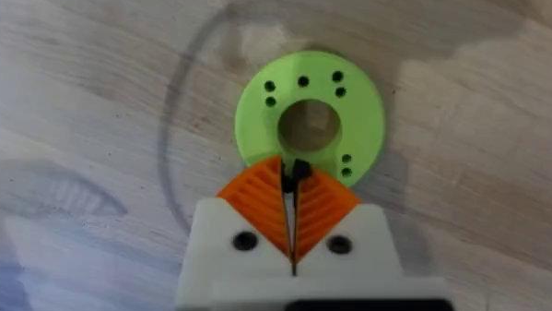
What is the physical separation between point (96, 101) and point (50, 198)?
0.083 m

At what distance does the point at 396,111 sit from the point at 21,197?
263 mm

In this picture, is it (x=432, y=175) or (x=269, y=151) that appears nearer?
(x=269, y=151)

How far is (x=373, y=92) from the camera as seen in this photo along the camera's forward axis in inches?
7.31

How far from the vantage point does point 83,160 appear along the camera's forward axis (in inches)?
9.06

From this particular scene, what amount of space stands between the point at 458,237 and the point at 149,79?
0.232m

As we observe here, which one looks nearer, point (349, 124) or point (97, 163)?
point (349, 124)

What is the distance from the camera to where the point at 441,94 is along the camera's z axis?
0.664 feet

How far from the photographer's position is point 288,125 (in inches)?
8.35

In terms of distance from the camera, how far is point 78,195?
239 millimetres

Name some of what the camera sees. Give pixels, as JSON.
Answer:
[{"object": "flat green ring disc", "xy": [311, 116]}]

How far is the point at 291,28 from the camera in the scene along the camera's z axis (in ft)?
0.641

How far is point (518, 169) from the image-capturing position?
21.5 cm

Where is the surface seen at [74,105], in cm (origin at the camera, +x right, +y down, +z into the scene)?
(-12.9, -3.2, 21.8)

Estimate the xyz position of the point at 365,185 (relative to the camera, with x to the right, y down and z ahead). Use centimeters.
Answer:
(6.0, 2.0, 22.5)

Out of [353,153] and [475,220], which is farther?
[475,220]

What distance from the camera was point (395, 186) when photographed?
22.4 cm

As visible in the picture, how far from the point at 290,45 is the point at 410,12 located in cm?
7.0
